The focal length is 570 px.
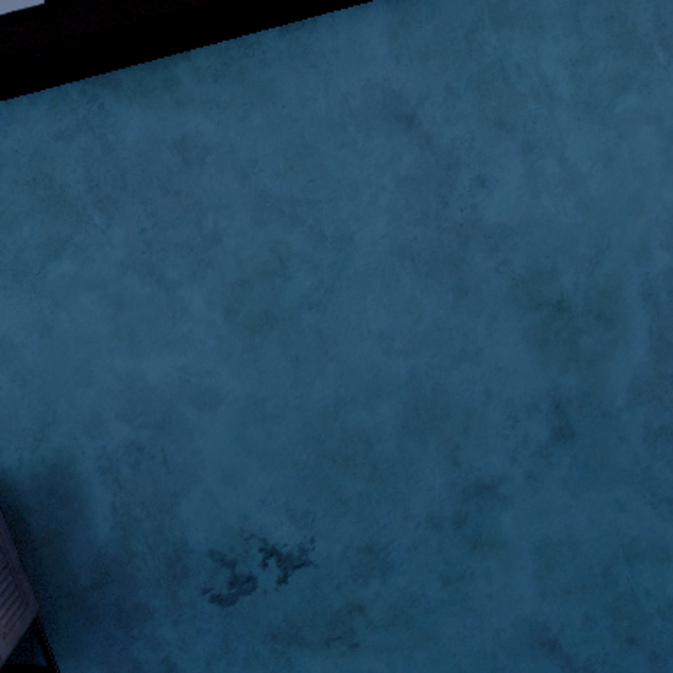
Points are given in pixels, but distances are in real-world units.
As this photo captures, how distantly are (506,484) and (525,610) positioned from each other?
0.62 m

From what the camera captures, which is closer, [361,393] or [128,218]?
[128,218]

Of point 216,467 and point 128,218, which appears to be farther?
point 216,467

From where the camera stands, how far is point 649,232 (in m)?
2.55

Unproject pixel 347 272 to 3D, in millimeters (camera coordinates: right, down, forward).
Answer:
(43, -273, 2405)

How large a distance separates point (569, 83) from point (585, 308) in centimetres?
98

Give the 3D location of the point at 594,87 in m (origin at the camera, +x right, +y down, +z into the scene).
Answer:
(1.11, -1.08, 2.44)

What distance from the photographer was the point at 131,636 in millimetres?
2480

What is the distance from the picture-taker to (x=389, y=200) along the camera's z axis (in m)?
2.39

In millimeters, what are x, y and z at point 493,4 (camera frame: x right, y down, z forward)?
(657, -1394, 2346)

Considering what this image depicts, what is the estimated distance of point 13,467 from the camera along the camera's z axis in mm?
2334

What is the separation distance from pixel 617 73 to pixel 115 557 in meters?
3.01

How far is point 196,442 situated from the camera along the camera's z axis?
241 cm

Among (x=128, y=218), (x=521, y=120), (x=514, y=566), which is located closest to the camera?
(x=128, y=218)

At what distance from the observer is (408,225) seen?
2.41m

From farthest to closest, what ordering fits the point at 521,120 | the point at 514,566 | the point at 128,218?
1. the point at 514,566
2. the point at 521,120
3. the point at 128,218

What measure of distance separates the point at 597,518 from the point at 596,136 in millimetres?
1738

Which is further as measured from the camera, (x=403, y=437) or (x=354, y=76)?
(x=403, y=437)

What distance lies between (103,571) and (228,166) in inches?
70.7

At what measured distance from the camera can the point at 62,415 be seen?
2.33 m

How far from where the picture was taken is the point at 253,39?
2248 millimetres

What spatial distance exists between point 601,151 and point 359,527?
6.47ft

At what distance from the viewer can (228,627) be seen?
8.30 ft
